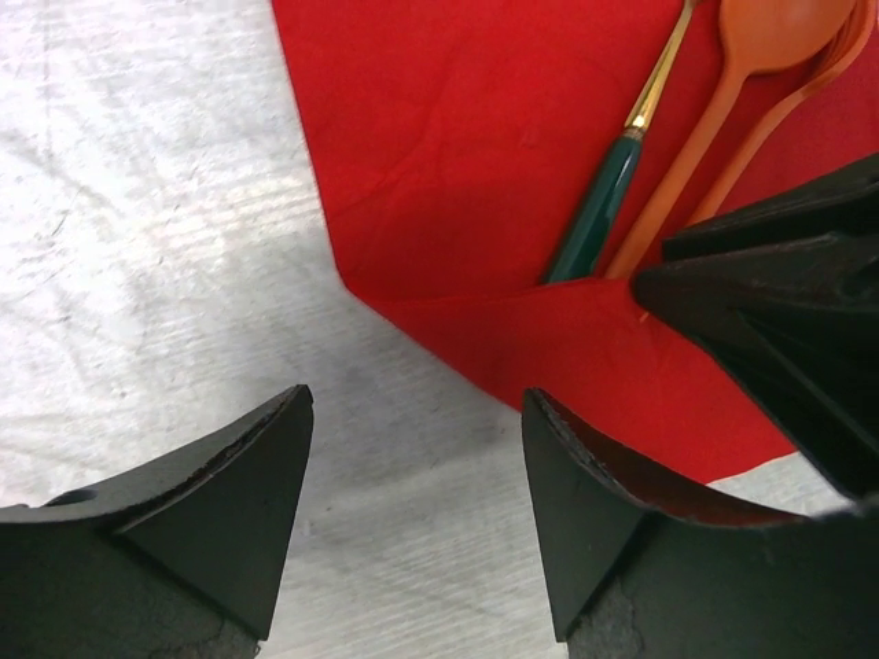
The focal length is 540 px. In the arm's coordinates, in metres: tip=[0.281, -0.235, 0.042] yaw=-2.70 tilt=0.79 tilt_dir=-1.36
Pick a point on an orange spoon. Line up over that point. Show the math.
Orange spoon: pixel (767, 35)
Going straight down, the gripper lands at: (403, 378)
Error right in the picture ~ 0.116 m
Error up in the picture ~ 0.111 m
Picture right, in the arm's axes = (cos(yaw), sin(yaw)) = (cos(-2.70), sin(-2.70)) = (-0.904, -0.427)
Picture up, in the arm's axes = (-sin(yaw), cos(yaw)) = (0.427, -0.904)
Move = error right * picture right + error up * picture up = 0.116 * (-0.904, -0.427) + 0.111 * (0.427, -0.904) = (-0.057, -0.150) m
New position = tip + move = (0.281, -0.235) + (-0.057, -0.150) = (0.224, -0.385) m
Distance to move = sqrt((-0.057)**2 + (-0.150)**2) = 0.160 m
Lined up already (within 0.02 m)? 0.160 >= 0.02, so no
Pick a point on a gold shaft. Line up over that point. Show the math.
Gold shaft: pixel (639, 120)
Going straight down, the gripper lands at: (403, 378)
Error right in the picture ~ 0.073 m
Error up in the picture ~ 0.083 m
Picture right, in the arm's axes = (cos(yaw), sin(yaw)) = (cos(-2.70), sin(-2.70)) = (-0.904, -0.427)
Picture up, in the arm's axes = (-sin(yaw), cos(yaw)) = (0.427, -0.904)
Move = error right * picture right + error up * picture up = 0.073 * (-0.904, -0.427) + 0.083 * (0.427, -0.904) = (-0.031, -0.106) m
New position = tip + move = (0.281, -0.235) + (-0.031, -0.106) = (0.250, -0.341) m
Distance to move = sqrt((-0.031)**2 + (-0.106)**2) = 0.110 m
Lined up already (within 0.02 m)? 0.110 >= 0.02, so no
